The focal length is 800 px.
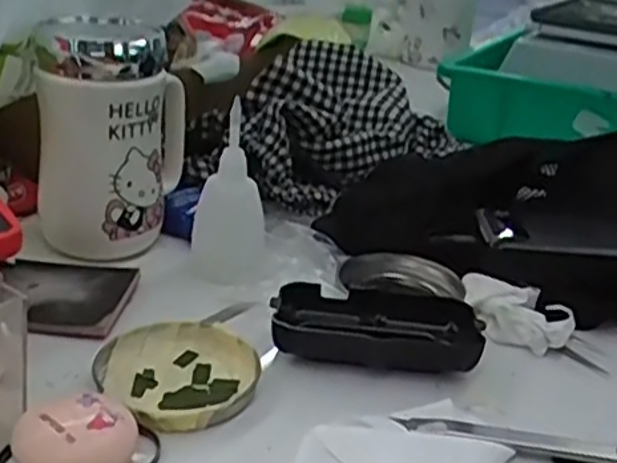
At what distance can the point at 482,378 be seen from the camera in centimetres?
42.0

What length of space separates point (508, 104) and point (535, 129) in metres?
0.045

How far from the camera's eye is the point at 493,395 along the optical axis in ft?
1.364

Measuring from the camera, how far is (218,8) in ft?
2.609

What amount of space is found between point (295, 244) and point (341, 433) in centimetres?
18.8

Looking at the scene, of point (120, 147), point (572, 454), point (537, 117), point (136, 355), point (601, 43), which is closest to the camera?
point (572, 454)

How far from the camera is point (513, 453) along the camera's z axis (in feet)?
1.210

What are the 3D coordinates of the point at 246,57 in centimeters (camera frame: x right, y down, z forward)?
(-5.7, -16.0, 74.2)

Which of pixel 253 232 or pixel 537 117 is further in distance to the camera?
pixel 537 117

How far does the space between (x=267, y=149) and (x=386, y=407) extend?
239 millimetres

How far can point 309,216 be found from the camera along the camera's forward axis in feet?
1.908

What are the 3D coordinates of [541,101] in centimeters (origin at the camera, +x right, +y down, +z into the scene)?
(21.5, -11.9, 73.8)

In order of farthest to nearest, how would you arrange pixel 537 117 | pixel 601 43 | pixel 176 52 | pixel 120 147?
pixel 601 43, pixel 537 117, pixel 176 52, pixel 120 147

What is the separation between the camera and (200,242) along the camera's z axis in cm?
49.5

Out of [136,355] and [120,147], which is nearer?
[136,355]

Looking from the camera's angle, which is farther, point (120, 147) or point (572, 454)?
point (120, 147)

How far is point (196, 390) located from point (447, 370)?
129 mm

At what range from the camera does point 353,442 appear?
0.363 m

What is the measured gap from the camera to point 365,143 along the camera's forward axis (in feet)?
2.089

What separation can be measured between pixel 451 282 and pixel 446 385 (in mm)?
118

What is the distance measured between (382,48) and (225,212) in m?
0.779

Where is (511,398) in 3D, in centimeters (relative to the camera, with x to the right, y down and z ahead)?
(10.6, 8.7, 41.8)

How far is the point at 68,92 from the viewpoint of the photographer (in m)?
0.465
